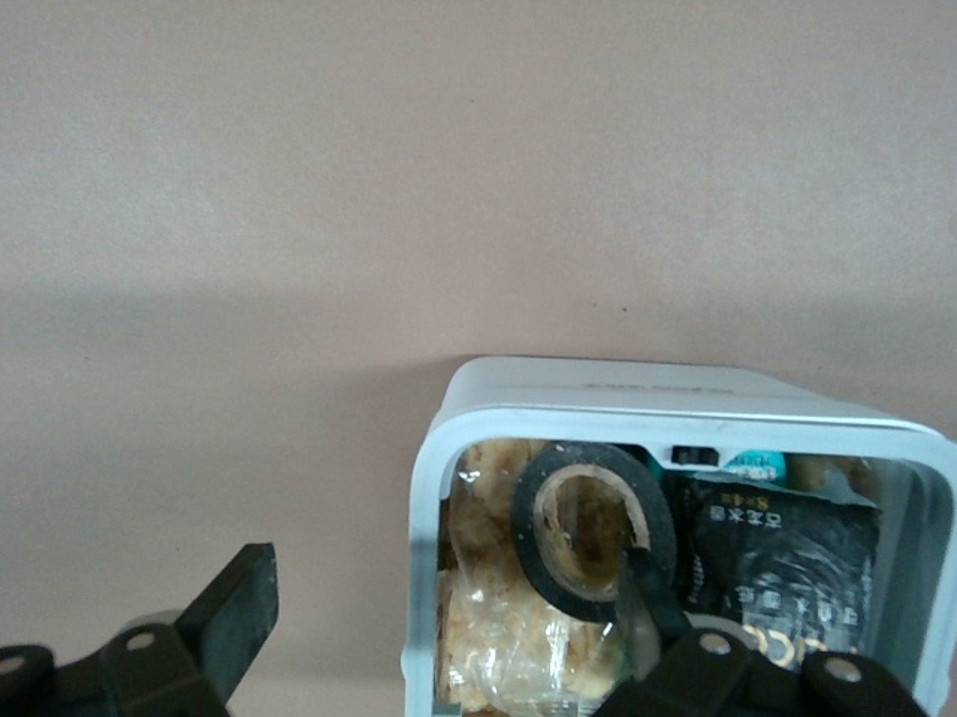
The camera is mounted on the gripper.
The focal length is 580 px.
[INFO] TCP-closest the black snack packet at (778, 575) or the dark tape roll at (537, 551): the dark tape roll
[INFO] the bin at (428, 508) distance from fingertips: 2.8 centimetres
